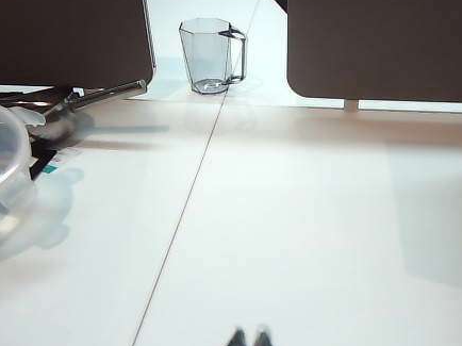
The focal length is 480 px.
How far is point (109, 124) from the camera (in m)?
0.70
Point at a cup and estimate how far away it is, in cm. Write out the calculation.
Pixel: (207, 38)
Edges: (209, 18), (223, 91)
Apparent span = sqrt((223 - 209)^2 + (91 - 18)^2) = 74 px
Actual span: about 11.8 cm
Depth = focal length * actual span / apparent span = 480 * 11.8 / 74 = 76.5 cm
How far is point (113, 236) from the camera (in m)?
0.50
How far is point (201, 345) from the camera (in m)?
0.39
